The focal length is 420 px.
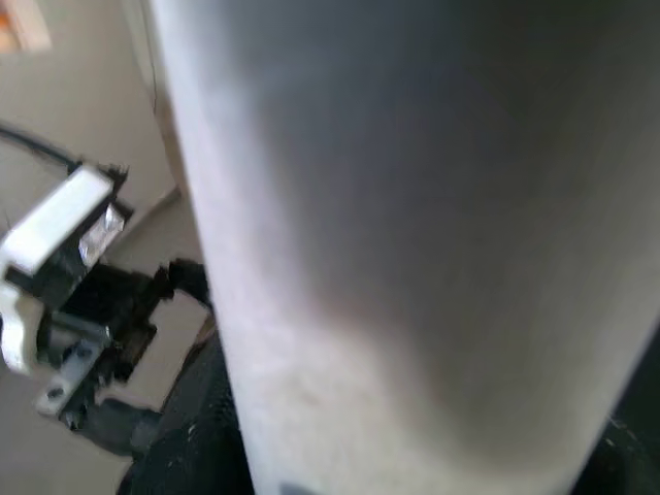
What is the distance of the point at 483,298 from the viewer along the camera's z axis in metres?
0.048

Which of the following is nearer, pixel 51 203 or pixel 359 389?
pixel 359 389

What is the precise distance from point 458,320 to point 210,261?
3.3 centimetres

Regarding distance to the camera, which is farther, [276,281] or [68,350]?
[68,350]

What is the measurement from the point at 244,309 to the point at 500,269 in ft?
0.108

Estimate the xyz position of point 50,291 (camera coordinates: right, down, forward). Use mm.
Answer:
(-107, 17, 156)

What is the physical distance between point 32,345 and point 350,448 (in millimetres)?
161

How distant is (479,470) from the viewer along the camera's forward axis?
0.202ft

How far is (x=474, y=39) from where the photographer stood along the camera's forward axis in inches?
1.53

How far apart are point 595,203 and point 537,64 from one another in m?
0.016

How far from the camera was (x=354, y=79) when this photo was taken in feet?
0.139

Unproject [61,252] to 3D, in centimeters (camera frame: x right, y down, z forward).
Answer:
(-9.7, 0.2, 14.9)

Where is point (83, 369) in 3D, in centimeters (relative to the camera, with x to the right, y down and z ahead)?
(-10.2, 5.1, 16.9)

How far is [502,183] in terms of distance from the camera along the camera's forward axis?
0.141ft

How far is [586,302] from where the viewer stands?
5.0cm

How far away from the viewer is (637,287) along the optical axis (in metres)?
0.051

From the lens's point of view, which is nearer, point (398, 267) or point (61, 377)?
point (398, 267)

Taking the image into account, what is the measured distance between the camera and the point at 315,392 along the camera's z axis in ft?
0.189

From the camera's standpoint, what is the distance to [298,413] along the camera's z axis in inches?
2.33

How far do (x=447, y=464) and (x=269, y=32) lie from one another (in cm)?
6.1
